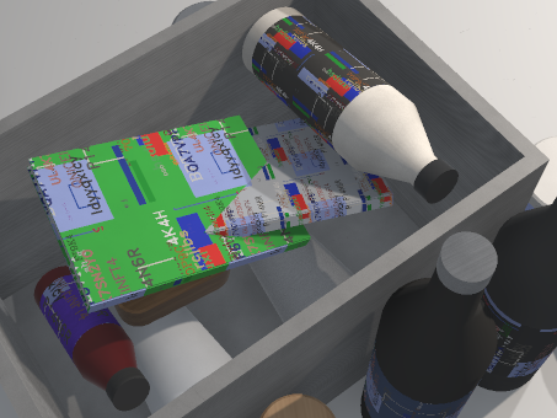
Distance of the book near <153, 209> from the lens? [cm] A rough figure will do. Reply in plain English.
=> The distance between the lens and the book near <153, 209> is 61 cm.
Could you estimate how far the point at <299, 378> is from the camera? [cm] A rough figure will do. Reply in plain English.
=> The point at <299, 378> has a depth from the camera of 61 cm.
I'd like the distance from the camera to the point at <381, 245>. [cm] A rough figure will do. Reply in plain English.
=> Measured from the camera, the point at <381, 245> is 79 cm away.
